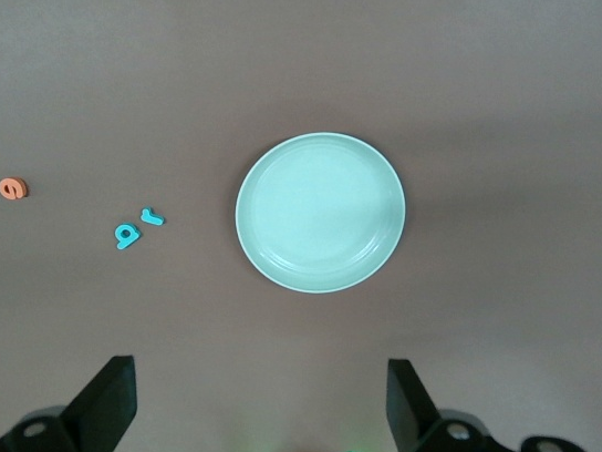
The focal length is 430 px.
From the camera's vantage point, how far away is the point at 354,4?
17.37 inches

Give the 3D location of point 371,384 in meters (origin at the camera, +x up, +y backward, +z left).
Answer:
(-0.228, -0.624, -0.101)

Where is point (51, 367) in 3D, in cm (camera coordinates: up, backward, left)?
(-19.1, -57.5, 33.8)

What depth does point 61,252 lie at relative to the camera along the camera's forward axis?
0.52m

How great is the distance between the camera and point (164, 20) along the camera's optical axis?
0.43 m

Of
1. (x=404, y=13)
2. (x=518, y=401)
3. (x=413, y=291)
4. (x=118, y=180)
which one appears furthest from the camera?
(x=518, y=401)

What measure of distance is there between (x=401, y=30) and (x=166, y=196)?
323mm

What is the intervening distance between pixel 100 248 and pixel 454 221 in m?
0.44

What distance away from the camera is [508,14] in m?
0.46

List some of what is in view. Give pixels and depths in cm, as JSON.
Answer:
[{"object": "pale green plate", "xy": [320, 213], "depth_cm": 52.1}]

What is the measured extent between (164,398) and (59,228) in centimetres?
27.8

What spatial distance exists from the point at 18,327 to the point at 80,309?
0.283 feet

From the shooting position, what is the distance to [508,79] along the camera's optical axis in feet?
1.58

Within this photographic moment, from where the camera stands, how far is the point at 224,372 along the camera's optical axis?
1.966ft

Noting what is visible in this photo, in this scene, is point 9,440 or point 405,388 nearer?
point 9,440

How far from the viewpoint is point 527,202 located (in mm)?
537

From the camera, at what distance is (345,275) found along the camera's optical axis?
54.2cm

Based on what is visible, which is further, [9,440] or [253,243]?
[253,243]
